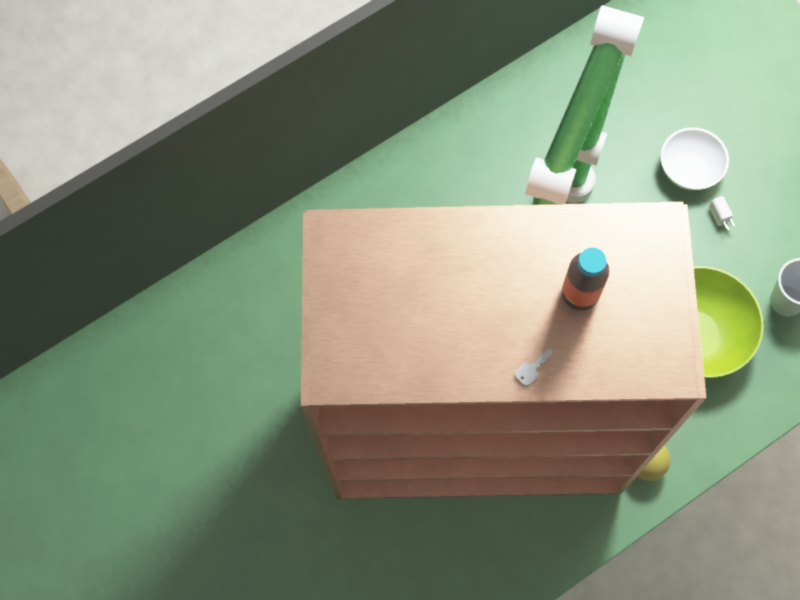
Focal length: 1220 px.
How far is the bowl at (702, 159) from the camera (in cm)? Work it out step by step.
Real size: about 11.3 cm
Endpoints: (661, 159), (727, 159)
Size in the image = 727 - 661 = 66 px
Distance = focal length * real size / size in the image = 1220 * 11.3 / 66 = 208.9 cm
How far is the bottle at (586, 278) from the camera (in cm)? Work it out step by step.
Real size: about 4.3 cm
Endpoints: (567, 272), (604, 284)
Size in the image = sqrt((604 - 567)^2 + (284 - 272)^2) = 39 px
Distance = focal length * real size / size in the image = 1220 * 4.3 / 39 = 134.5 cm
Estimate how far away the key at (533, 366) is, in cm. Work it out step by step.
Real size: about 5.0 cm
Endpoints: (519, 380), (550, 350)
Size in the image = sqrt((550 - 519)^2 + (380 - 350)^2) = 43 px
Distance = focal length * real size / size in the image = 1220 * 5.0 / 43 = 141.9 cm
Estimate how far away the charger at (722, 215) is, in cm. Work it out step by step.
Real size: about 6.0 cm
Endpoints: (714, 199), (729, 229)
Size in the image = sqrt((729 - 714)^2 + (229 - 199)^2) = 34 px
Distance = focal length * real size / size in the image = 1220 * 6.0 / 34 = 215.3 cm
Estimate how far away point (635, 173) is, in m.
2.156
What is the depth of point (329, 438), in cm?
168.8
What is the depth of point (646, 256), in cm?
144.2
